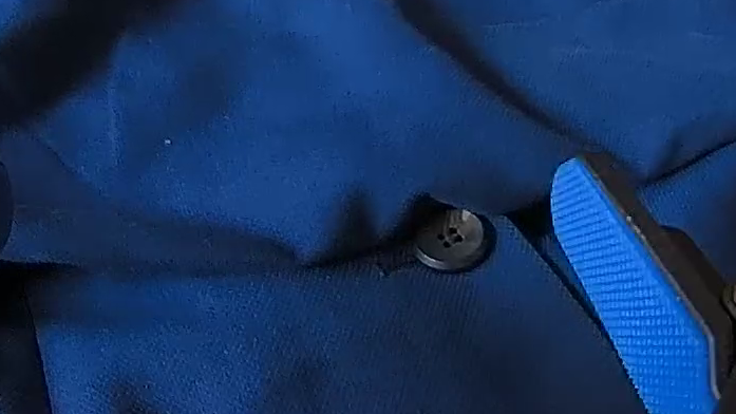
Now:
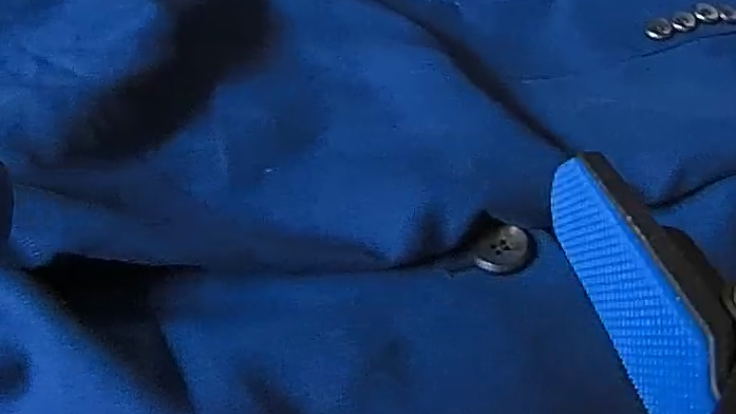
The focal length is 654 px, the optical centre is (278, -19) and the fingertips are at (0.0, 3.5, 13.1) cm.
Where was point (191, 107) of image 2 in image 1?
[87, 67]
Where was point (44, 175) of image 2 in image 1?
out of view
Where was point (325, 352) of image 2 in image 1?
[222, 370]
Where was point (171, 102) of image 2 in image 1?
[63, 63]
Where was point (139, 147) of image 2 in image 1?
[24, 118]
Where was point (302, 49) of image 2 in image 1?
out of view
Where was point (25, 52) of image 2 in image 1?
out of view
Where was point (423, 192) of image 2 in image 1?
[351, 170]
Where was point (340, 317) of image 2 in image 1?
[245, 326]
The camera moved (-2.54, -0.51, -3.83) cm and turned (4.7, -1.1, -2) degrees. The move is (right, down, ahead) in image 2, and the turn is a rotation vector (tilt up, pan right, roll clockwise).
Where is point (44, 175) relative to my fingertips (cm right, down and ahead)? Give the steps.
Match in image 1: out of view, so can't triangulate
Depth ≈ 18.7 cm
Right of the camera ≈ -7.2 cm
Down from the camera ≈ 6.0 cm
Offset = (right, down, depth) − fingertips = (-7.2, 6.0, 18.7) − (0.0, 3.5, 13.1) = (-7.2, 2.5, 5.6) cm
Between the fingers? no
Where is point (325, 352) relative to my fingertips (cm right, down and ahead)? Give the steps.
Match in image 1: (222, 370)
Lens distortion: too large to triangulate
Depth ≈ 15.3 cm
Right of the camera ≈ 1.3 cm
Down from the camera ≈ 9.8 cm
Offset = (right, down, depth) − fingertips = (1.3, 9.8, 15.3) − (0.0, 3.5, 13.1) = (1.3, 6.3, 2.2) cm
Between the fingers? no
